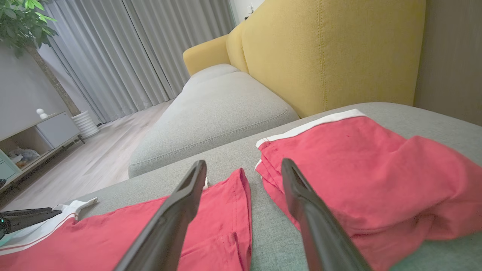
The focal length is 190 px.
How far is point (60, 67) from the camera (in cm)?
294.8
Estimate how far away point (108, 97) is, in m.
3.318
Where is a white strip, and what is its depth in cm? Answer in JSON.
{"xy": [354, 113], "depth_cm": 24.1}
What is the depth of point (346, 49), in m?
0.431
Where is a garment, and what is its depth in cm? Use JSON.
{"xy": [397, 185], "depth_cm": 13.6}
